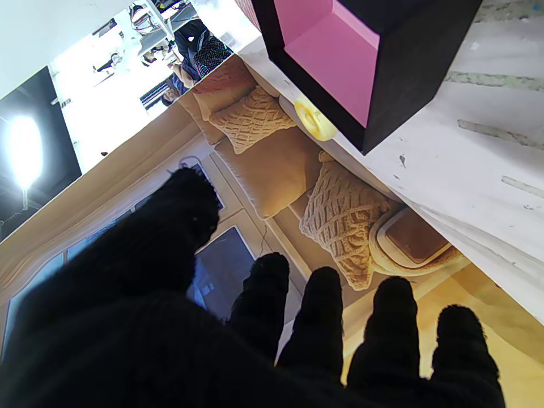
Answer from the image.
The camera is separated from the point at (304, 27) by 265mm.
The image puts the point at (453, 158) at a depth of 277mm.
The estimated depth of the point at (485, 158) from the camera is 236mm.
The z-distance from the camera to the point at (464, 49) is 184mm.
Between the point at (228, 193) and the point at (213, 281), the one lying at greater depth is the point at (228, 193).
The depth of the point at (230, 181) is 778mm.
